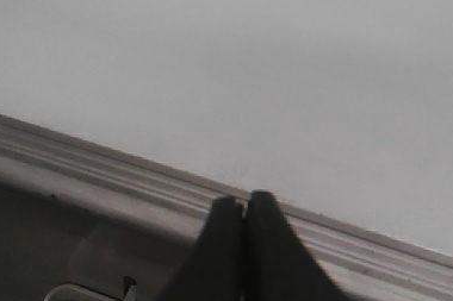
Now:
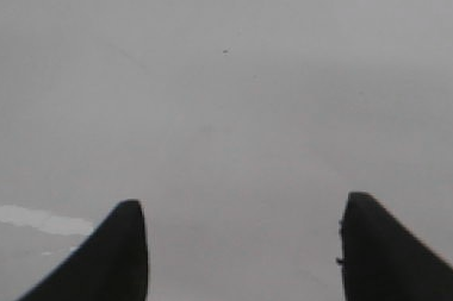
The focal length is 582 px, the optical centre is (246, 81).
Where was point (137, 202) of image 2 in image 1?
on the gripper
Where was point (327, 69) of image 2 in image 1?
out of view
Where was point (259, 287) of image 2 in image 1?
out of view
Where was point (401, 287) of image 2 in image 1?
on the gripper
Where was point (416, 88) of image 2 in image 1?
out of view
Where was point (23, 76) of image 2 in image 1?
out of view
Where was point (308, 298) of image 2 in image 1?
out of view
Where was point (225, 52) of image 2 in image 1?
out of view
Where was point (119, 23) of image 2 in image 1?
out of view
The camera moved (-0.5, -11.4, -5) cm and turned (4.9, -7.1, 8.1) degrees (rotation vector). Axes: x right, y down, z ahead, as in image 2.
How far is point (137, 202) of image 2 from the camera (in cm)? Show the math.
In image 1: it moves with the camera, so can't triangulate
Depth ≈ 10.8 cm
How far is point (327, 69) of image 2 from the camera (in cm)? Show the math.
In image 1: out of view, so can't triangulate
Depth ≈ 25.0 cm
